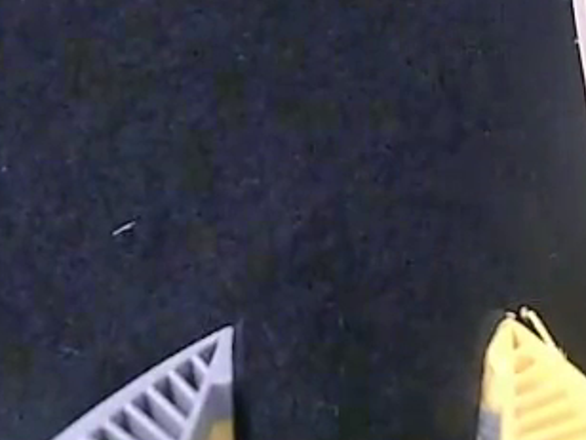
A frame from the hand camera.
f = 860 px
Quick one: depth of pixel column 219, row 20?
174 mm

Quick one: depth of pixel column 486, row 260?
154 mm

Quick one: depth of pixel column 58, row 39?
177 mm

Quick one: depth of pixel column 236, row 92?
169 mm

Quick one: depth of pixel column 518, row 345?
126 mm

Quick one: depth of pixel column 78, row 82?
174 mm

